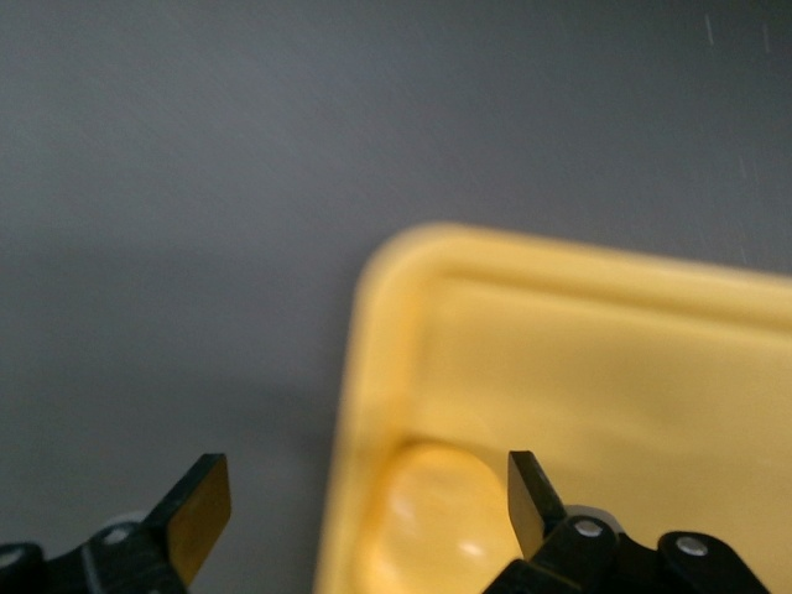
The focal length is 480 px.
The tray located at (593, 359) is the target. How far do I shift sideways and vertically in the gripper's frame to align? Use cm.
Move the gripper 9.9 cm to the right and 3.1 cm up.
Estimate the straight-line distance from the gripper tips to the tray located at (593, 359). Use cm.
Roughly 11.9 cm.
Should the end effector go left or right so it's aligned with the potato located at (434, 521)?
Right!
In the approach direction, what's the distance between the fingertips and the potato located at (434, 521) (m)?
Looks like 0.034 m.
